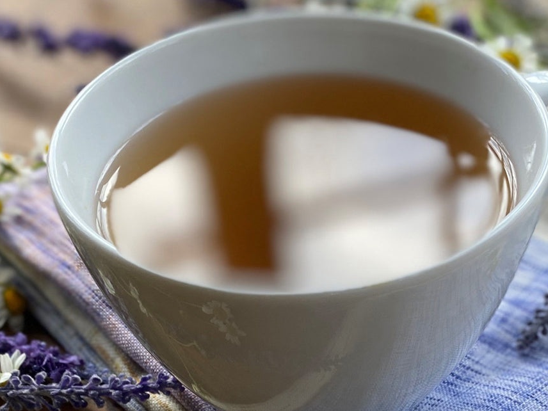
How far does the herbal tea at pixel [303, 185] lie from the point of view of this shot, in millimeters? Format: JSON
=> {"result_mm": 304}
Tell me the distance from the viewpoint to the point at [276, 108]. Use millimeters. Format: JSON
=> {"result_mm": 321}
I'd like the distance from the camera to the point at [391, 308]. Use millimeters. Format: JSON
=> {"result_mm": 232}
